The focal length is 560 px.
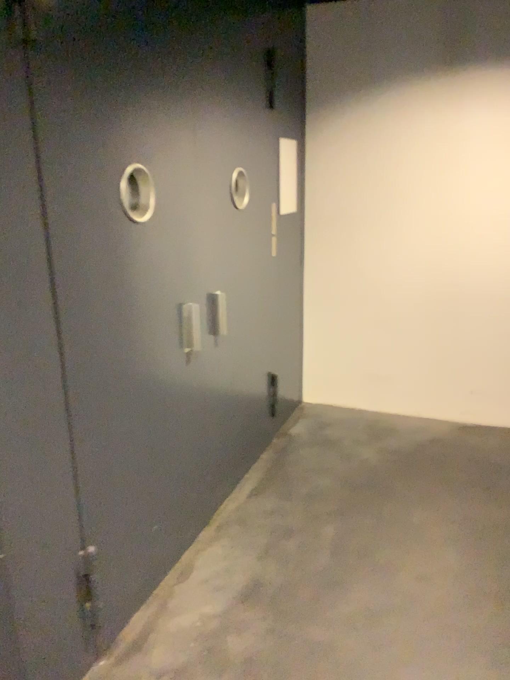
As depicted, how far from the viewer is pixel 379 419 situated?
3.80 meters

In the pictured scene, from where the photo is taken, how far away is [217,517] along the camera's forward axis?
8.89ft

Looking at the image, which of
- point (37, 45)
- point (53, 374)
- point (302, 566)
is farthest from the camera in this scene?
point (302, 566)

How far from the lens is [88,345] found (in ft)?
5.73

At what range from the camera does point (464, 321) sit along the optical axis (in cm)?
356

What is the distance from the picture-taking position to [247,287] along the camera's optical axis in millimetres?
2943

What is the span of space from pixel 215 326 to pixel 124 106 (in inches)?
41.9

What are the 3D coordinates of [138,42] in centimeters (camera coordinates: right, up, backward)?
(-38, 95, -183)

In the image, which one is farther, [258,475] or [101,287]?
[258,475]

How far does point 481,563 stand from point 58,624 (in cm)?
168

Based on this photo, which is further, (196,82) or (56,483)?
(196,82)

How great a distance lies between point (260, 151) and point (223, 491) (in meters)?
1.77

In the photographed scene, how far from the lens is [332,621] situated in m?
2.08

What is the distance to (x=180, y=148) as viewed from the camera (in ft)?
7.13

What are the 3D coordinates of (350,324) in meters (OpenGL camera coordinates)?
(0.66, 0.06, -3.85)

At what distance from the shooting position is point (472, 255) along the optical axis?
3.45 metres

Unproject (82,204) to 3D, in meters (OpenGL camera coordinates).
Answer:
(-0.51, 0.38, -1.66)

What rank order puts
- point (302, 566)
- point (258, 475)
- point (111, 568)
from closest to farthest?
point (111, 568)
point (302, 566)
point (258, 475)

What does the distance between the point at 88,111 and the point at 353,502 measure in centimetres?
216

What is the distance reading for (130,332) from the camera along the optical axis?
1.96m

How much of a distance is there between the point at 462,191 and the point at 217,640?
275 cm

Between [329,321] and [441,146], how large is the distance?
1.31 meters

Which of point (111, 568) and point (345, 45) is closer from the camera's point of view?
point (111, 568)
